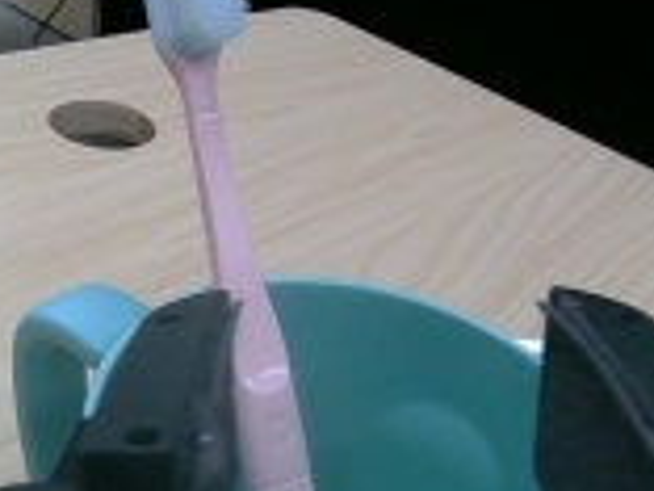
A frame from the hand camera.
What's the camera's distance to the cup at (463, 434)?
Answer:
Depth: 6.9 in.
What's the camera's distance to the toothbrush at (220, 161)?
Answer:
Depth: 5.6 in.
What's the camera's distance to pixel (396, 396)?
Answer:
Depth: 7.0 in.
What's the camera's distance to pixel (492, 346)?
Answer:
Depth: 6.6 in.
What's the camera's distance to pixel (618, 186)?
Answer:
Depth: 19.6 in.
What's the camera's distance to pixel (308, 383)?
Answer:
Depth: 7.0 in.
